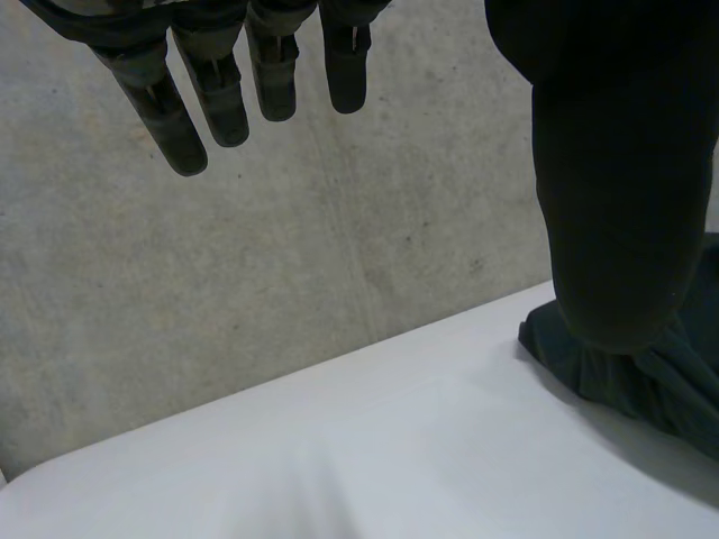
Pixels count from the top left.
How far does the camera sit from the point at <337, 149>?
27.4 inches.

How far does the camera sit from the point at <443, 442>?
17.0 inches.

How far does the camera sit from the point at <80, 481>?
21.5 inches.

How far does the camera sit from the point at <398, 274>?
29.4 inches.

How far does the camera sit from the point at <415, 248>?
29.5 inches.

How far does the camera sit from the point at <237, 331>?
27.0 inches.

